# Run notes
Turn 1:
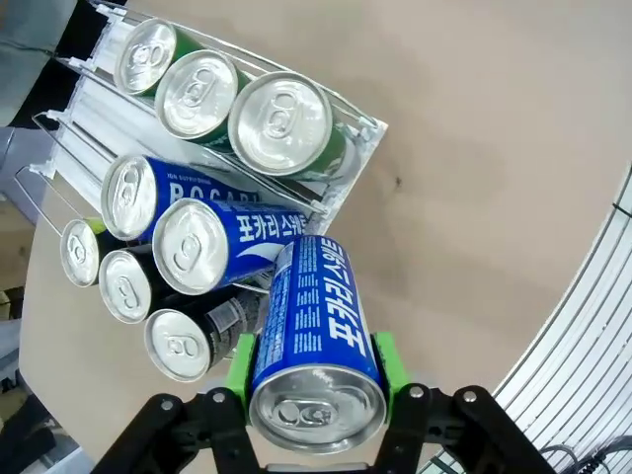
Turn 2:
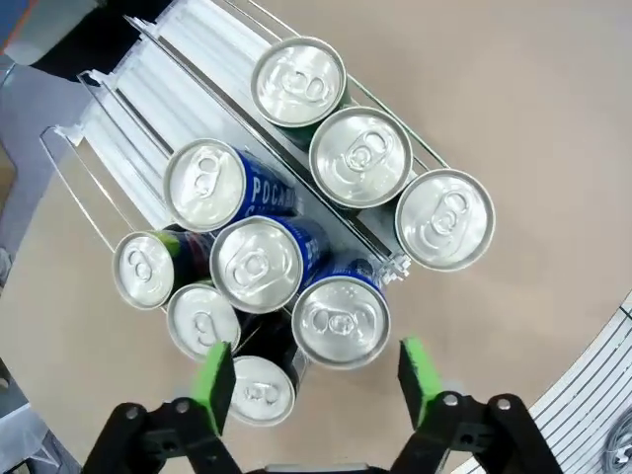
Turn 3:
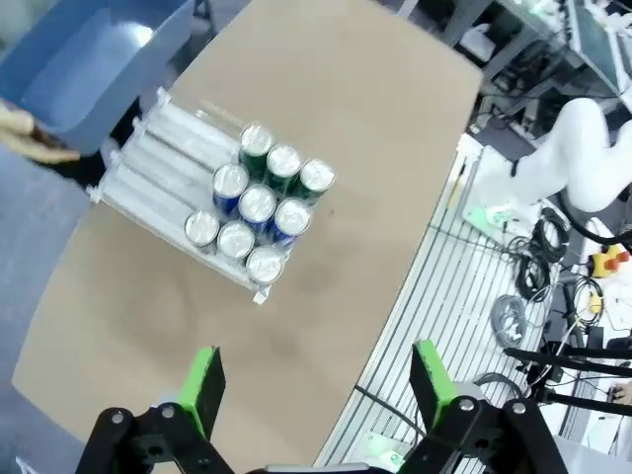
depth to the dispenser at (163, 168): 60.4 cm
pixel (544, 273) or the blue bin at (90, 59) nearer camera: the blue bin at (90, 59)
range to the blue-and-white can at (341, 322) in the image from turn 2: 18.1 cm
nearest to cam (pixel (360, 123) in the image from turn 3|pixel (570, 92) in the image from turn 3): pixel (360, 123) in the image from turn 3
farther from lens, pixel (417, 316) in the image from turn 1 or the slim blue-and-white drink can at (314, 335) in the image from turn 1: pixel (417, 316) in the image from turn 1
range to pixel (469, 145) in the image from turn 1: 27.7 cm
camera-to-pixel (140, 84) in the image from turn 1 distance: 18.4 cm
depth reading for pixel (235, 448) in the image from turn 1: 8.1 cm
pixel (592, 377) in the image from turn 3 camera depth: 80.8 cm
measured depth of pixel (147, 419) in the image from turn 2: 9.0 cm
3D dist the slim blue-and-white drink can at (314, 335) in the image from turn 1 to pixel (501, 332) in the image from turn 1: 24.1 cm
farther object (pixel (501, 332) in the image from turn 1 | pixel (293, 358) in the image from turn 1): pixel (501, 332) in the image from turn 1
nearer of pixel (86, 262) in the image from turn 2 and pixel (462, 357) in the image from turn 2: pixel (462, 357) in the image from turn 2
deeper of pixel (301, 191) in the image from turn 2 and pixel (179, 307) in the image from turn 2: pixel (301, 191) in the image from turn 2
